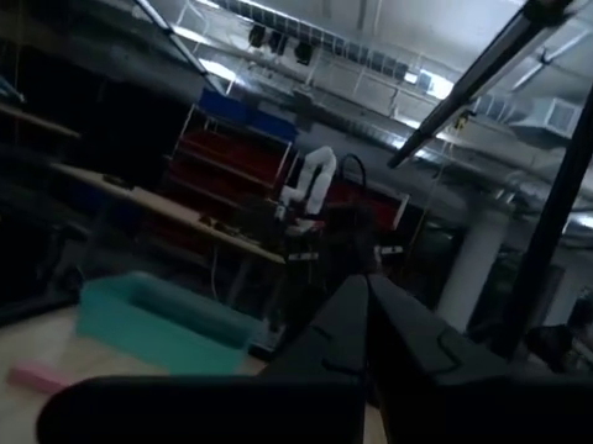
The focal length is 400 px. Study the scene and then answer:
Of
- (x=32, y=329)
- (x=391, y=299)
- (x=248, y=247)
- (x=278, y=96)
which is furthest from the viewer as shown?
(x=278, y=96)

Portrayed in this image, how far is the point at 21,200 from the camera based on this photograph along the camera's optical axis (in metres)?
3.45

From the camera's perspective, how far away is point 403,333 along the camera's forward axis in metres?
0.07

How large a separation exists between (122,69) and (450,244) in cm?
404.3

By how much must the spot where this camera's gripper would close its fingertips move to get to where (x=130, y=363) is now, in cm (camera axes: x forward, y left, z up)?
(47.6, 25.4, -18.1)

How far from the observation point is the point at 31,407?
0.43m

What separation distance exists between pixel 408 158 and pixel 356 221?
4259mm

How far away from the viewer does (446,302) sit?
4540mm

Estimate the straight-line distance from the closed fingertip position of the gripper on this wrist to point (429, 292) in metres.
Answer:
4.79

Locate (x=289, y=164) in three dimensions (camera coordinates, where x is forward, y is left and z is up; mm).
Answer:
(4096, 62, 583)

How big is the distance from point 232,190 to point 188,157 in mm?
559

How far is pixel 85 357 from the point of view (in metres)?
0.56

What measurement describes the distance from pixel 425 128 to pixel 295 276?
11.509ft

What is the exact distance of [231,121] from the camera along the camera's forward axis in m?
4.15

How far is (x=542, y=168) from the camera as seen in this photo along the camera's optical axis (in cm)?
397.3

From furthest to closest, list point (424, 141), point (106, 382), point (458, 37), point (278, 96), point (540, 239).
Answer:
1. point (278, 96)
2. point (424, 141)
3. point (458, 37)
4. point (540, 239)
5. point (106, 382)

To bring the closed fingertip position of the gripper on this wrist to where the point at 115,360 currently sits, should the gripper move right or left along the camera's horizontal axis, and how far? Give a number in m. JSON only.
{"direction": "left", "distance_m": 0.272}

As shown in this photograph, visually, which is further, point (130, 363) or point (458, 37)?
point (458, 37)

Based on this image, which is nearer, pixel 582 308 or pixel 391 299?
pixel 391 299

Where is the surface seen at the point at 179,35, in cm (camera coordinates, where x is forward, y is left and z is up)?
(424.7, 119.9, 193.7)

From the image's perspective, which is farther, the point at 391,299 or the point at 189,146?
the point at 189,146

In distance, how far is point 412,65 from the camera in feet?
11.56

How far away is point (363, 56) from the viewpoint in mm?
3677

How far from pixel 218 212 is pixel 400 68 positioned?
2.23m

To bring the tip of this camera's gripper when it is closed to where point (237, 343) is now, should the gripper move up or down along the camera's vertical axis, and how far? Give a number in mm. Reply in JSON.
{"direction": "down", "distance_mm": 203}

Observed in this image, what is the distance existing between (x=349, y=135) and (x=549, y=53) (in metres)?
2.20

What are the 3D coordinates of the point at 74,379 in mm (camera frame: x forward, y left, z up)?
(494, 263, -188)
